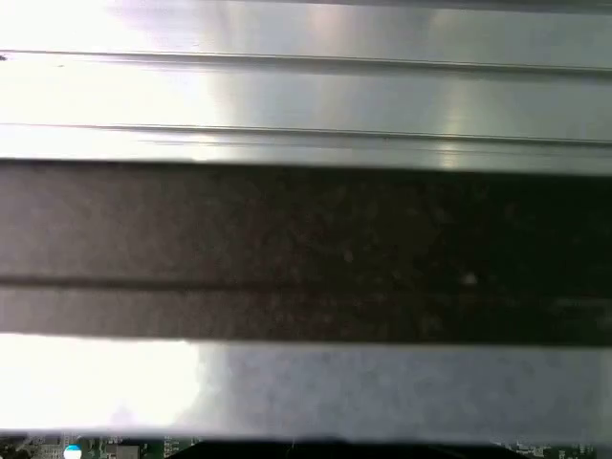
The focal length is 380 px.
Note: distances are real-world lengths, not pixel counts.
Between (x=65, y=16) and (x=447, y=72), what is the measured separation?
21.3cm

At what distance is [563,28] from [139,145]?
0.800 feet

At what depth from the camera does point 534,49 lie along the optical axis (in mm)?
206

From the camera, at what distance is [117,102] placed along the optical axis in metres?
0.211

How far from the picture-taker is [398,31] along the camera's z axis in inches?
8.10

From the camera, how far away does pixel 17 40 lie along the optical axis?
205mm

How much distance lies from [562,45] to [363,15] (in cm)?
11.1

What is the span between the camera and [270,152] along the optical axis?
0.214 metres

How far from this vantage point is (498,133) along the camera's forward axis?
213 mm

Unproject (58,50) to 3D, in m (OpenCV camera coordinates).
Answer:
(-0.137, -0.102, 0.207)

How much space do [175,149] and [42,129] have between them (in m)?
0.076

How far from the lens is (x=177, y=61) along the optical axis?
210 millimetres

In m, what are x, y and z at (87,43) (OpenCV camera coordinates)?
(-0.121, -0.106, 0.207)

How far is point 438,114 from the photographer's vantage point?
0.699ft

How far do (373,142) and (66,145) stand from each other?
0.174m

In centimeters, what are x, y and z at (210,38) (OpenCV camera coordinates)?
(-5.3, -10.8, 20.8)

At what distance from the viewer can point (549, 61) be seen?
0.676ft

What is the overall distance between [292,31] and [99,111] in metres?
0.117
